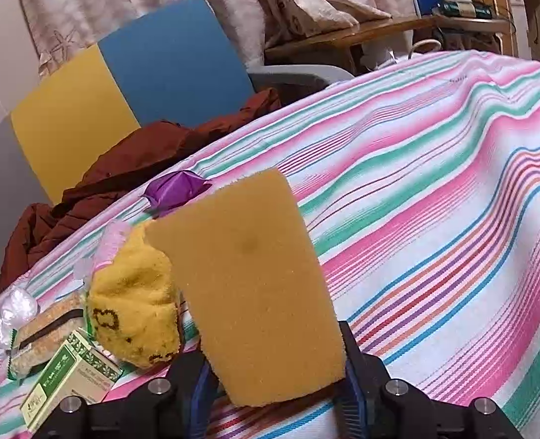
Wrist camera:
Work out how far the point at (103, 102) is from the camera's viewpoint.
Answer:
0.784 m
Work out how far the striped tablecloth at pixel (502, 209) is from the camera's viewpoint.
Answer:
0.134 m
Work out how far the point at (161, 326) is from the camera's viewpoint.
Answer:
0.134 m
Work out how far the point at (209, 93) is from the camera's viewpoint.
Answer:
0.887 m
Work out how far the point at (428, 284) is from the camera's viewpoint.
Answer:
0.127 m
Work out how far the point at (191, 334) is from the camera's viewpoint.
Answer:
0.149 m
